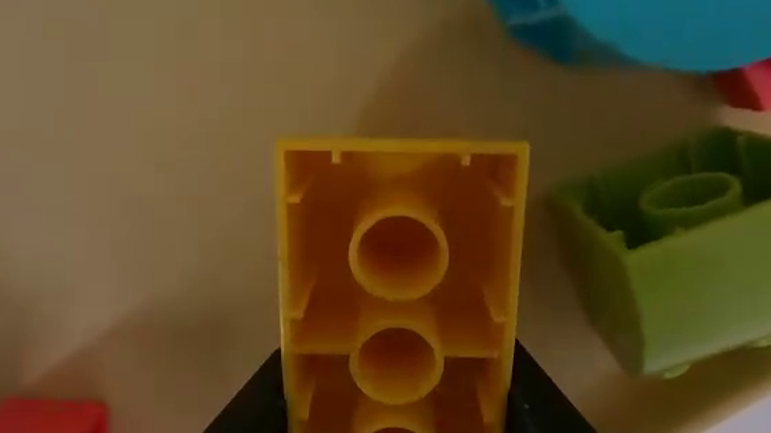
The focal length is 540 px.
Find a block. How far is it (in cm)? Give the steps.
Position in the image: (400, 231)
Endpoints: (281, 321), (515, 321)
Size in the image = 515 - 281 = 234 px
Physical size ~ 3.2 cm
Distance from the camera = focal length * physical size / size in the image = 540 * 3.2 / 234 = 7.4 cm
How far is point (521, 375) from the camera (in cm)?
7.8
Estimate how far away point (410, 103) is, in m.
0.093
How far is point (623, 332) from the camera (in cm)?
7.7
